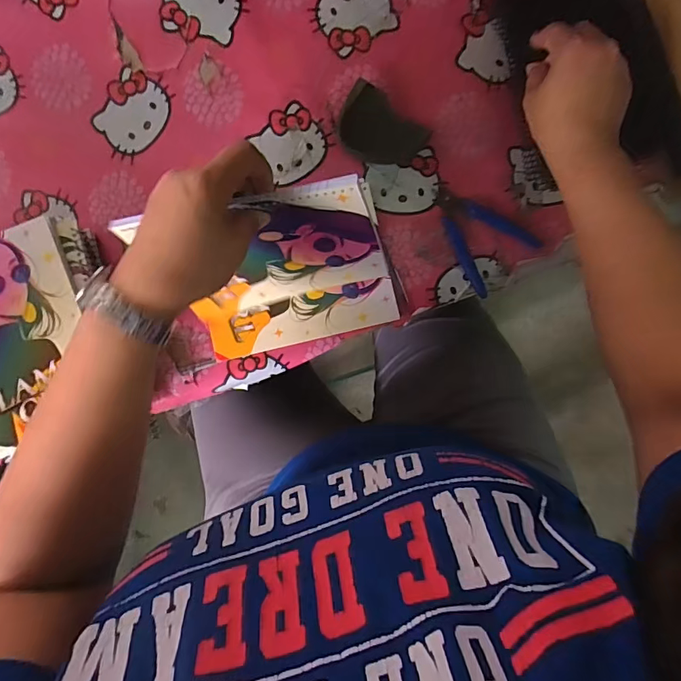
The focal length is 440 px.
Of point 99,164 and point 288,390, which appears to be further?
point 288,390

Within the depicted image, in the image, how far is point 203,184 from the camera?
0.884 ft

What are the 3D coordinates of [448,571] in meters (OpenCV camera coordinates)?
(0.052, 0.111, 0.214)

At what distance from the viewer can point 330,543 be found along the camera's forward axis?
0.805 ft

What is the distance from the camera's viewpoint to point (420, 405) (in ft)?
1.73

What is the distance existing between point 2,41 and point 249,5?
0.26m

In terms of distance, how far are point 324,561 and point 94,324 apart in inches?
7.48

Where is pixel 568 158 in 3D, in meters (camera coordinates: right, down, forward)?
(0.181, -0.145, 0.353)

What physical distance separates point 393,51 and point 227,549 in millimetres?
483

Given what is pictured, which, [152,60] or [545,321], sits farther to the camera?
[545,321]

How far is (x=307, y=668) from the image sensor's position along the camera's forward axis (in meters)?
0.20

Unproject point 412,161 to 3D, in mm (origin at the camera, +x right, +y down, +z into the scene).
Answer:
(76, -187, 465)

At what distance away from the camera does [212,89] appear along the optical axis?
468 millimetres

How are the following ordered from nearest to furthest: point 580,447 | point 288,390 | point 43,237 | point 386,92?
point 43,237 → point 386,92 → point 288,390 → point 580,447

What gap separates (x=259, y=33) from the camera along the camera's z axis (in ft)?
1.52

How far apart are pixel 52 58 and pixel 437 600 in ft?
1.98

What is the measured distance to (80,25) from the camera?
1.524 ft

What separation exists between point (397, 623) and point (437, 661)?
0.080 feet

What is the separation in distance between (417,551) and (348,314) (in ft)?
0.91

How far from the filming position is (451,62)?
46.0cm

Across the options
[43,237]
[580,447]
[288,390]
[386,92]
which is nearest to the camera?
[43,237]

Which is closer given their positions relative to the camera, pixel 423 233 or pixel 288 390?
pixel 423 233

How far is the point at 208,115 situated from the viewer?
18.48 inches
